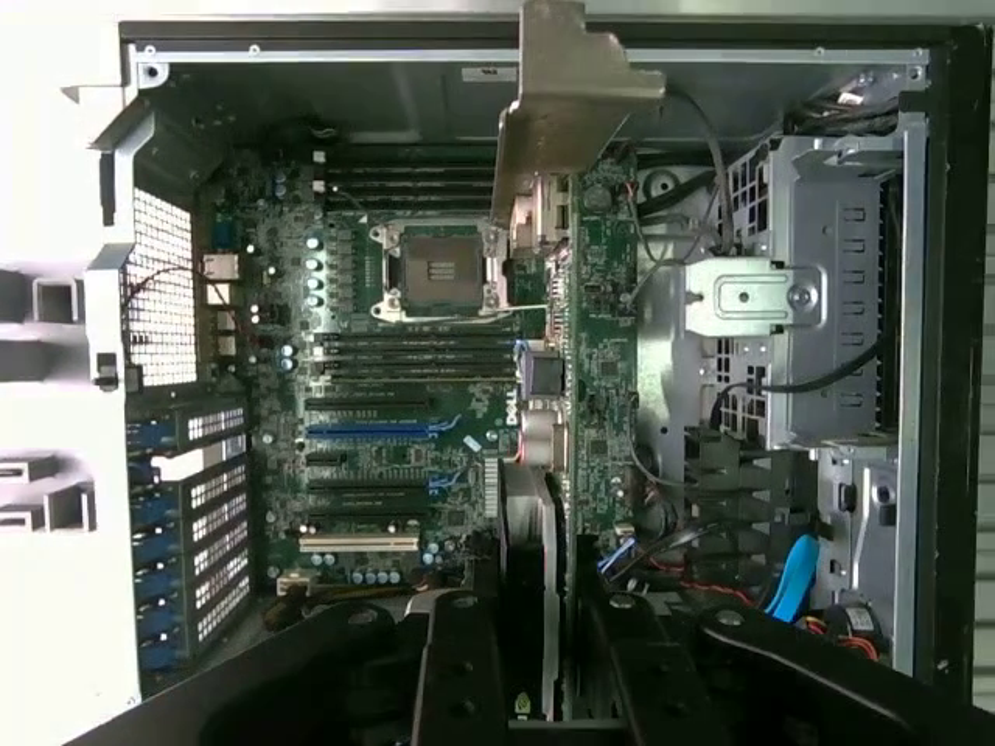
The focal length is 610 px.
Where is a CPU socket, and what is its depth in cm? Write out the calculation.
Pixel: (443, 275)
Edges: (383, 271), (501, 271)
Apparent size = 501 - 383 = 118 px
Real size ≈ 8.5 cm
Distance from the camera = focal length * real size / apparent size = 610 * 8.5 / 118 = 43.9 cm
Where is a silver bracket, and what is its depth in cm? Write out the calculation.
Pixel: (740, 296)
Edges: (686, 297), (823, 297)
Apparent size = 823 - 686 = 137 px
Real size ≈ 8.6 cm
Distance from the camera = focal length * real size / apparent size = 610 * 8.6 / 137 = 38.3 cm
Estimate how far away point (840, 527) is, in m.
0.371
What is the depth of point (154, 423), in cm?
33.3
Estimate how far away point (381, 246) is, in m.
0.443
